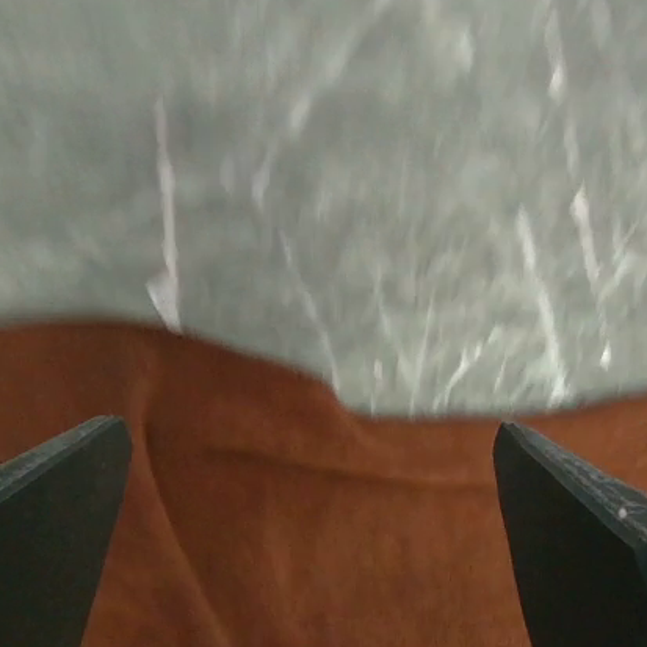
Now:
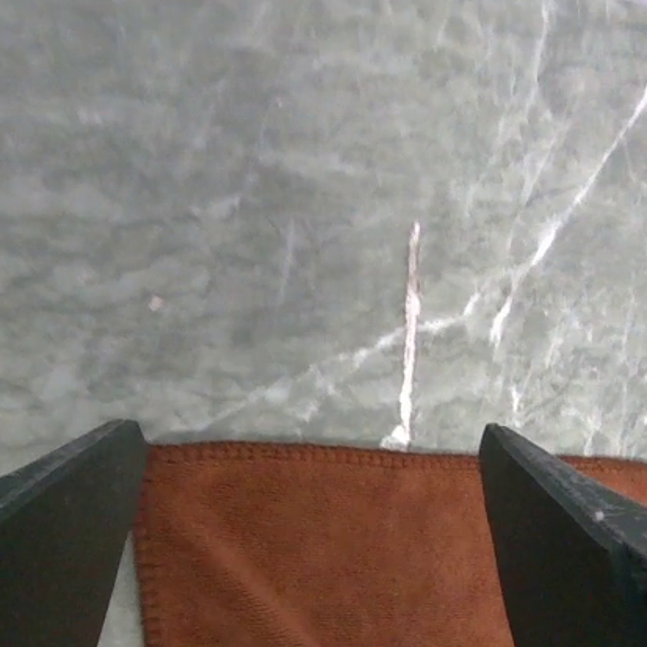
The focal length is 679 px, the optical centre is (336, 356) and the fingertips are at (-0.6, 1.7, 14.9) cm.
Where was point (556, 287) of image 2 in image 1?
[317, 149]
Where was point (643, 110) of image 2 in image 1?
out of view
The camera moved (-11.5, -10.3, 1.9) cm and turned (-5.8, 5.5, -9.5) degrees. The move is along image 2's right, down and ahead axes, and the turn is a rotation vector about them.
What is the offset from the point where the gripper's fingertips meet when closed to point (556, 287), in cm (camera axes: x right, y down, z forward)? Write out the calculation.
Same point in image 1: (317, 149)
Lens distortion: small
Without the rotation = (317, 149) rotated by (5.8, -5.5, 9.5) degrees = (292, 64)
Disparity in x = 292 - 556 = -264 px
Pixels from centre = 292 - 336 = -44 px
Depth = (focal length * move right - pixels from centre * move ahead) / disparity = (679 * (-11.5) - (-44) * 1.9) / (-264) = (-7808.5 - (-83.6)) / (-264) = -7724.9 / (-264) = 29.3 cm
Right of the camera = (x - centre x) * depth / focal length = (556 - 336) * 29.3 / 679 = 9.5 cm
Down from the camera = (y - centre y) * depth / focal length = (287 - 356) * 29.3 / 679 = -3.0 cm
Offset = (right, down, depth) - fingertips = (9.5, -3.0, 29.3) - (-0.6, 1.7, 14.9) = (10.1, -4.7, 14.4) cm
Would closing now pinch that exact spot? no
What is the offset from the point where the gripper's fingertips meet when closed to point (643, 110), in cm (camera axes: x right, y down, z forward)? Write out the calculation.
Same point in image 1: out of view, so can't triangulate
Depth ≈ 31.1 cm
Right of the camera ≈ 14.2 cm
Down from the camera ≈ -11.4 cm
Offset = (right, down, depth) - fingertips = (14.2, -11.4, 31.1) - (-0.6, 1.7, 14.9) = (14.8, -13.1, 16.2) cm
Would closing now pinch that exact spot? no
